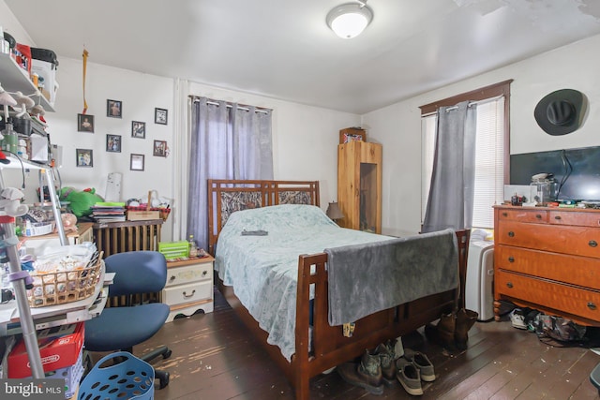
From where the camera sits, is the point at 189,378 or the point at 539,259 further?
the point at 539,259

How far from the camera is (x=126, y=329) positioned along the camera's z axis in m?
1.46

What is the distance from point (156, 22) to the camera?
6.59 ft

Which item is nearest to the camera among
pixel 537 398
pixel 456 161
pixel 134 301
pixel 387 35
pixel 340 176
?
pixel 537 398

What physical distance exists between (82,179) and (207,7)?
205 cm

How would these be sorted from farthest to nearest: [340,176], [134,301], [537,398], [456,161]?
[340,176] → [456,161] → [134,301] → [537,398]

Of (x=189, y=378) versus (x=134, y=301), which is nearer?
(x=189, y=378)

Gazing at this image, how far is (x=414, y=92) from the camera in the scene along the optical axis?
345 cm

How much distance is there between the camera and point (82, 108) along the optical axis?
261cm

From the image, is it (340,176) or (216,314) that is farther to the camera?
(340,176)

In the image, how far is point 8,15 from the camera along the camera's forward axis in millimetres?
1866

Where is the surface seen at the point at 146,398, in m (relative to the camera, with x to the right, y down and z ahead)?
(-0.66, 0.85, 1.13)

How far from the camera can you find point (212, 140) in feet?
10.6

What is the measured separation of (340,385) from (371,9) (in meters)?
2.50

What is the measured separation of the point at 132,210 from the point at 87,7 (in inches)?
64.4

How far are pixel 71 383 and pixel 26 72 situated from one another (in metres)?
1.38

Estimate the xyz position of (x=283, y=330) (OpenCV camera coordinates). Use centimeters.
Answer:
(-9, 74, 150)

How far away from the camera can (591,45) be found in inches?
86.9

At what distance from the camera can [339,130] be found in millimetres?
4281

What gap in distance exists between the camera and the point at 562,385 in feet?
5.32

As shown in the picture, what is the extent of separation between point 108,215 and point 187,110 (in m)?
1.44

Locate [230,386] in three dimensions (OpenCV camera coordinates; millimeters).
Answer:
(-429, 1145, 1616)

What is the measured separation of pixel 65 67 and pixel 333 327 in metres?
3.33
